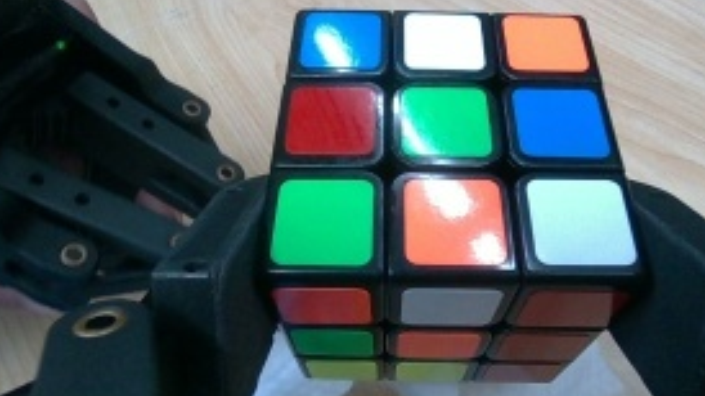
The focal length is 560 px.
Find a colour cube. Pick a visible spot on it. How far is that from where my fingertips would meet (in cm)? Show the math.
Where the fingertips would meet: at (426, 225), depth ≈ 11.2 cm
Colour cube: at (456, 258), depth ≈ 7.1 cm
Forward = object depth - fingertip depth = 7.1 - 11.2 = -4.1 cm
Right of the fingertips ≈ 0.1 cm
Down from the fingertips ≈ 0.2 cm
Distance = √(forward² + right² + down²) = √((-4.1)² + 0.1² + 0.2²) = 4.1 cm
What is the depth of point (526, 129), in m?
0.082
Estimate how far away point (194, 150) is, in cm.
14.6
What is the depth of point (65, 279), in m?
0.117
